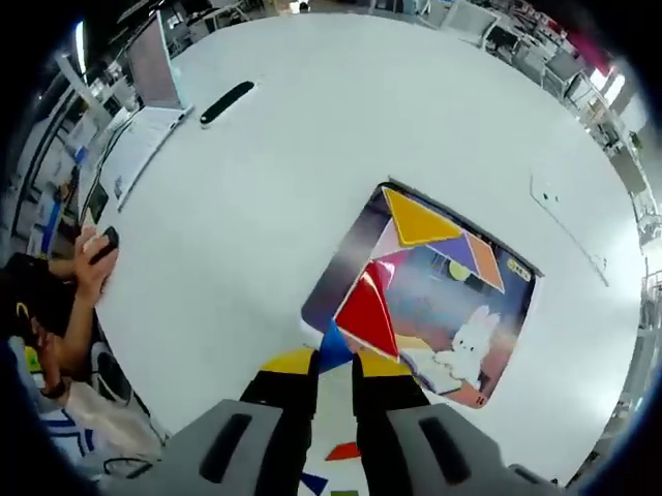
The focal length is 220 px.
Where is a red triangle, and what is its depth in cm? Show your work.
Position in the image: (364, 317)
Edges: (337, 319), (387, 308)
Apparent span = √((387 - 337)² + (319 - 308)²) = 51 px
Actual span ≈ 4.2 cm
Distance from the camera = focal length × actual span / apparent span = 220 × 4.2 / 51 = 18.1 cm
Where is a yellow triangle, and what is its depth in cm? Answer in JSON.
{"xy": [419, 226], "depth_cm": 18.6}
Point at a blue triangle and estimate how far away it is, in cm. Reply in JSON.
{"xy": [336, 353], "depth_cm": 11.6}
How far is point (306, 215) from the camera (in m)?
0.219
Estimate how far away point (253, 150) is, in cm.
25.2
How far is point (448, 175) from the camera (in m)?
0.219
